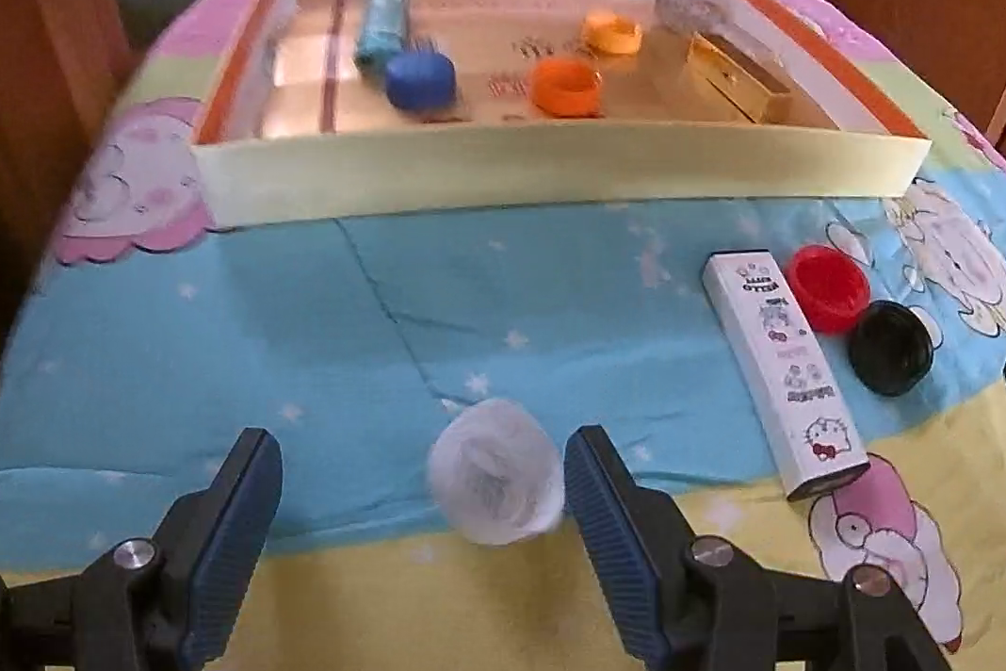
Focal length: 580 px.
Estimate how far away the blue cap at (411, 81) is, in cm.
23.7
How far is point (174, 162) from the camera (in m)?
0.208
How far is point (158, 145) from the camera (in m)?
0.215
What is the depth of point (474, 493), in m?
0.117
